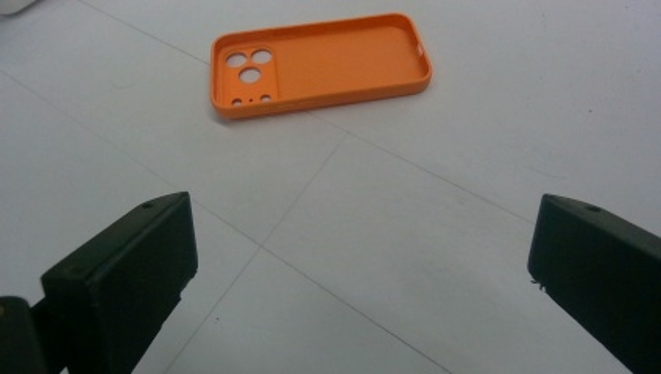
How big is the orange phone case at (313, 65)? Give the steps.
Physical size: about 15.8 cm
Edge pixels: (211, 78), (425, 52)
Size in the image = sqrt((425 - 211)^2 + (78 - 52)^2) = 216 px
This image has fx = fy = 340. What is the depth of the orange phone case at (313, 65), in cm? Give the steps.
Depth = focal length * physical size / size in the image = 340 * 15.8 / 216 = 24.9 cm
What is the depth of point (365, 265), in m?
0.19
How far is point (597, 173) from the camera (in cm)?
20.3
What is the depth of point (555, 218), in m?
0.08
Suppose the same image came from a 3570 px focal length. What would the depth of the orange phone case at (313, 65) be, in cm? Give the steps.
Depth = focal length * physical size / size in the image = 3570 * 15.8 / 216 = 261.1 cm
